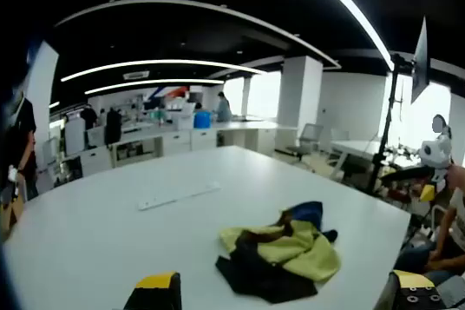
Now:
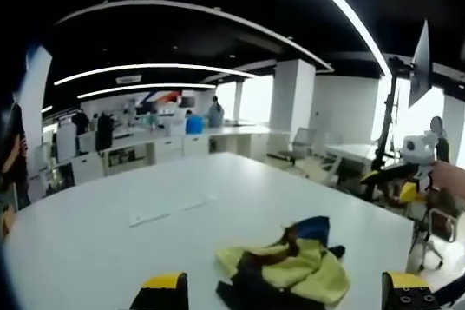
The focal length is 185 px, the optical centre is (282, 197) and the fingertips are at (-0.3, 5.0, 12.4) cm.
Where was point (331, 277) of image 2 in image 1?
[322, 257]
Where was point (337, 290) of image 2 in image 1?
[327, 269]
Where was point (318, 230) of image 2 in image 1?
[312, 213]
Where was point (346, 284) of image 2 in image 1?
[336, 264]
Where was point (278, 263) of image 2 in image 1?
[273, 241]
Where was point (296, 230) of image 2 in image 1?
[291, 213]
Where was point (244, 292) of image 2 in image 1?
[240, 266]
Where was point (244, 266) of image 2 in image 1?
[241, 243]
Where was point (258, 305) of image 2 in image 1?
[252, 279]
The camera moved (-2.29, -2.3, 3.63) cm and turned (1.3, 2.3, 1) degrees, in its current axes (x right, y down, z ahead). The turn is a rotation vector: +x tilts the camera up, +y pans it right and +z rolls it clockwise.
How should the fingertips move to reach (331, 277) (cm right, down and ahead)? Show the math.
In image 1: (322, 257)
Lens distortion: too large to triangulate
Estimated depth ≈ 31.3 cm
Right of the camera ≈ 9.1 cm
Down from the camera ≈ 14.8 cm
From the fingertips = (right, down, depth) − fingertips = (9.1, 14.8, 31.3) − (-0.3, 5.0, 12.4) = (9.4, 9.8, 18.9) cm
If I closed now, would that point be between the fingertips? no
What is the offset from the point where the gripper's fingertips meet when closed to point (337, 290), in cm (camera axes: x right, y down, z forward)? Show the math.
In image 1: (327, 269)
Lens distortion: too large to triangulate
Estimated depth ≈ 29.3 cm
Right of the camera ≈ 9.8 cm
Down from the camera ≈ 16.7 cm
From the fingertips = (right, down, depth) − fingertips = (9.8, 16.7, 29.3) − (-0.3, 5.0, 12.4) = (10.1, 11.7, 16.9) cm
If I closed now, would that point be between the fingertips? no
